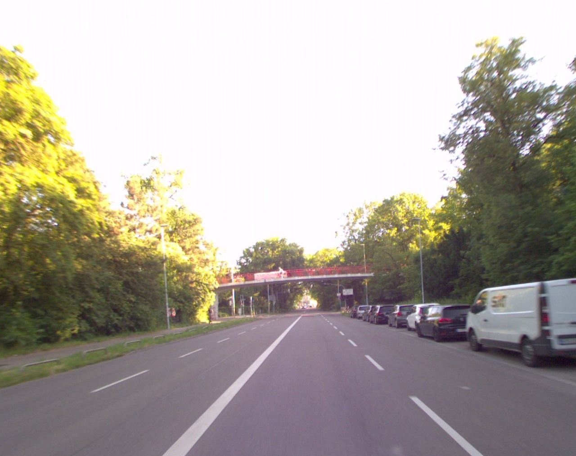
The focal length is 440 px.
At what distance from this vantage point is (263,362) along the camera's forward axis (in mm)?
11393

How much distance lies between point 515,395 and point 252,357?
769 centimetres

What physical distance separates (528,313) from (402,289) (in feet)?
155

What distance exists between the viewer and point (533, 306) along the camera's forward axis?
9564 millimetres

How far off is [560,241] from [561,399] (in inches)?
529

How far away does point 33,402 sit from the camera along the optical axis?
25.9ft

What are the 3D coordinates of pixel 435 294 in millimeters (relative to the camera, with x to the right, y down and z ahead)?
(12944, 5729, 37283)

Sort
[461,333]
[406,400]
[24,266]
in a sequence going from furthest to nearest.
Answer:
1. [24,266]
2. [461,333]
3. [406,400]

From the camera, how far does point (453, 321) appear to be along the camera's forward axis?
16.1 m

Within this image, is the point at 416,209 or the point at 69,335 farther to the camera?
the point at 416,209

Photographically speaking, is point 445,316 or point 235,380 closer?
point 235,380

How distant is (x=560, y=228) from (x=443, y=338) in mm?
7908

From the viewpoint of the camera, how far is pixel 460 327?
1586cm

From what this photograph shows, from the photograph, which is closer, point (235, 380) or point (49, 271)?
point (235, 380)

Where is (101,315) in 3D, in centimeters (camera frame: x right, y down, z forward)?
(-1034, 488, 2414)

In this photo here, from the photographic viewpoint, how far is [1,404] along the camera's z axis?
26.0ft

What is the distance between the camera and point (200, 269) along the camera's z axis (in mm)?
49901

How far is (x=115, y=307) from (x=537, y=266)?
2347cm

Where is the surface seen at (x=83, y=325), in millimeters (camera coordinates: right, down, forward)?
(-10868, 5164, 23009)

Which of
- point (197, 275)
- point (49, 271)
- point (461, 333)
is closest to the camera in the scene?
point (461, 333)

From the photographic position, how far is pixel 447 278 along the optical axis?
33.5m

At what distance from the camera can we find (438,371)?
9.31 meters

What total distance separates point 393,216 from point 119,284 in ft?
176
